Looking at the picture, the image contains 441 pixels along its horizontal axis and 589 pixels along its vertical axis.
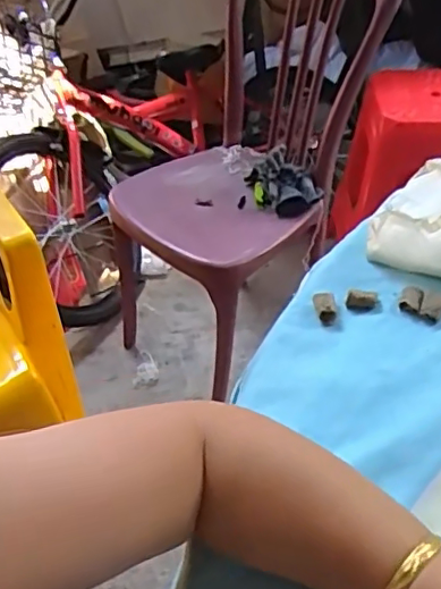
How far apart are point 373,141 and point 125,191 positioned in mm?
613

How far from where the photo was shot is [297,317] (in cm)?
50.8

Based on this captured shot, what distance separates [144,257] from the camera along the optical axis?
1926mm

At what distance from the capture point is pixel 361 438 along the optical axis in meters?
0.408

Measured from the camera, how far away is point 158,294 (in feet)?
6.301

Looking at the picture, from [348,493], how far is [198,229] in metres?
1.098

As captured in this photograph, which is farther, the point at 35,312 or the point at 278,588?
the point at 35,312

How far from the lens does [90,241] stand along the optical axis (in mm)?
1886

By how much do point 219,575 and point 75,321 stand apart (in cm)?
144.0

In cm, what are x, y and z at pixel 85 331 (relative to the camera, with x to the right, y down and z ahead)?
(-36.6, 11.0, 173.6)

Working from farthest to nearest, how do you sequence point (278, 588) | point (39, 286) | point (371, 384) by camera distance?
1. point (39, 286)
2. point (371, 384)
3. point (278, 588)

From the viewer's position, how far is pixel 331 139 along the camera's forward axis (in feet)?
4.414

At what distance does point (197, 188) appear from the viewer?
146.1 cm

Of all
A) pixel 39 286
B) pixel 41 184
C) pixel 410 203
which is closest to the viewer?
pixel 410 203

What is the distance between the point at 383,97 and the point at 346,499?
4.928 ft

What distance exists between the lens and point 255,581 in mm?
331

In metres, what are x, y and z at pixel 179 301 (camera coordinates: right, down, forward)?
(-0.119, 0.029, 1.885)

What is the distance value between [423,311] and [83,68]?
2284 mm

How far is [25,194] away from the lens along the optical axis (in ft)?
5.955

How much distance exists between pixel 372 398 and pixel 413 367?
44 millimetres

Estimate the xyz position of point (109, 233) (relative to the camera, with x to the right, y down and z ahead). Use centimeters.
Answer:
(-32.3, -16.8, 190.0)

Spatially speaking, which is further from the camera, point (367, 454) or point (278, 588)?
point (367, 454)

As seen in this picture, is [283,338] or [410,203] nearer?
[283,338]
